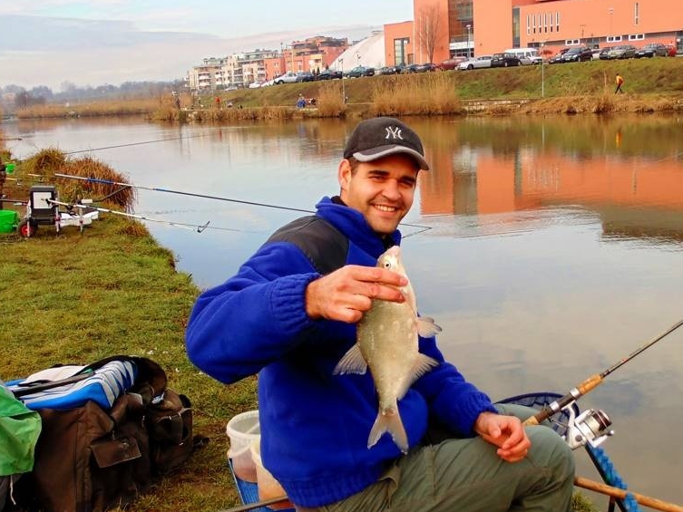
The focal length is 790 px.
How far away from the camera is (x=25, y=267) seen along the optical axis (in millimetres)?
10081

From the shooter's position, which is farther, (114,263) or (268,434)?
(114,263)

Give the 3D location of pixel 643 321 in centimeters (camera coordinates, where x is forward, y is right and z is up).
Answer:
(778, 302, -65)

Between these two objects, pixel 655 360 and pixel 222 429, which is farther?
pixel 655 360

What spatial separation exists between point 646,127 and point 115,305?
2696cm

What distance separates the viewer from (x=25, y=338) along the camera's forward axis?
7.08m

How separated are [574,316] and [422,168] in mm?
5851

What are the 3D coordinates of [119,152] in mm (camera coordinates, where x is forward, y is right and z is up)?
(33974, -9324, 4351)

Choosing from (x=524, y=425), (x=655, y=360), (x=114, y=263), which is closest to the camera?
(x=524, y=425)

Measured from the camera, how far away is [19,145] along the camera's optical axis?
4149 centimetres

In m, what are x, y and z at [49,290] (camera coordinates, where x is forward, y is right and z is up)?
(8.80, -3.17, -0.38)

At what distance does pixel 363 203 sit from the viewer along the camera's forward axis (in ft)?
8.76

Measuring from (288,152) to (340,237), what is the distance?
26.2 meters

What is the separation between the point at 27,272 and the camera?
986 cm

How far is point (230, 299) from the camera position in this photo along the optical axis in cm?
219

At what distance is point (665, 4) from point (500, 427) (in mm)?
74265

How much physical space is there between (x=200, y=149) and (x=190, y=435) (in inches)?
1152

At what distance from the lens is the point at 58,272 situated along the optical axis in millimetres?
9796

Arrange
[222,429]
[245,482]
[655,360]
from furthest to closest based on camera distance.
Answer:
[655,360] → [222,429] → [245,482]

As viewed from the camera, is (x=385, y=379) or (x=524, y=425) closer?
(x=385, y=379)

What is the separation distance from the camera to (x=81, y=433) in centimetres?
400

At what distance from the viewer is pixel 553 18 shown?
75.8 m

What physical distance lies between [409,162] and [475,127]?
33.6 metres
